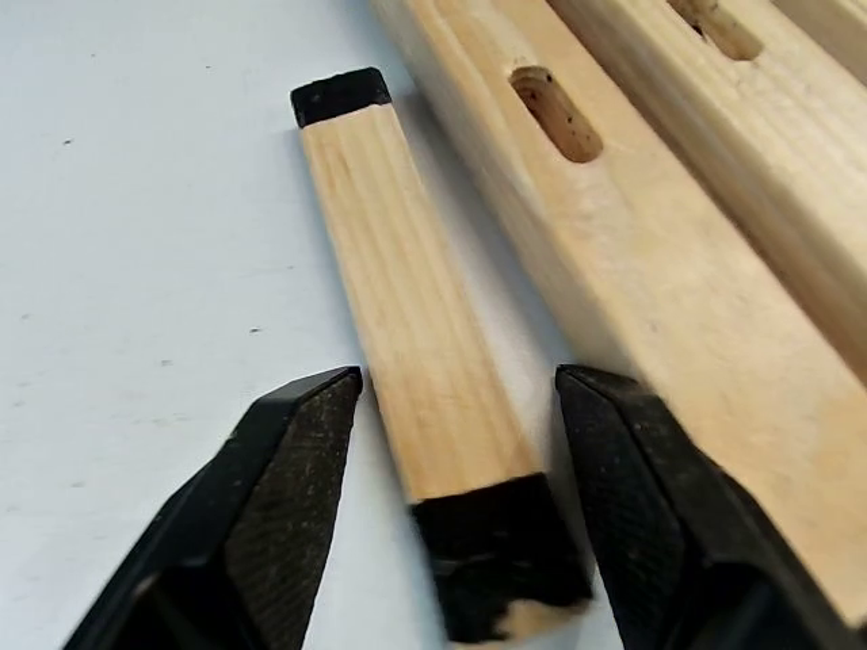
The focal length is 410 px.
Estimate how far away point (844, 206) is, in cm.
8.5
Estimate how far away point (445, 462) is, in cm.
8.6
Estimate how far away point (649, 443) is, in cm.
6.2
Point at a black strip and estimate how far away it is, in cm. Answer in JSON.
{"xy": [323, 100], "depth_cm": 11.9}
